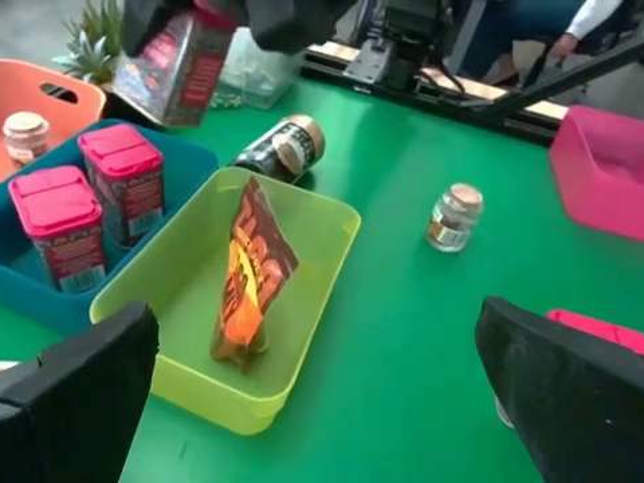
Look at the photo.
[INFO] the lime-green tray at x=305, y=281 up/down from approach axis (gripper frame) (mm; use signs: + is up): -101
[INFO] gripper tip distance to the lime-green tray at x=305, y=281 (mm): 267
